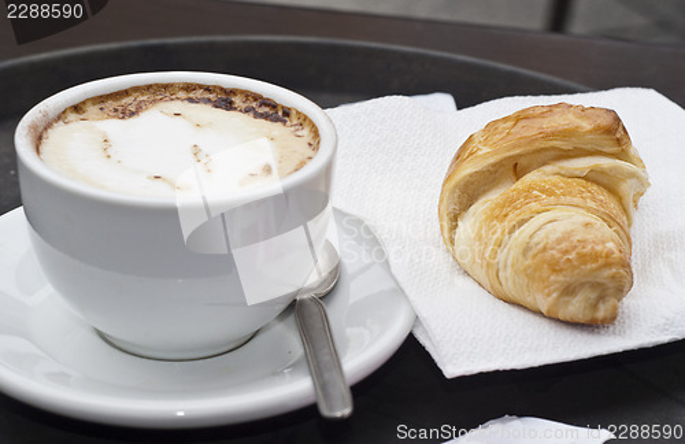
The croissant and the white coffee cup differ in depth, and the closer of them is the white coffee cup.
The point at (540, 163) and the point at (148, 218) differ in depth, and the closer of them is the point at (148, 218).
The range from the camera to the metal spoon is 0.399 m.
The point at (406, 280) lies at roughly 0.438 m from the camera.
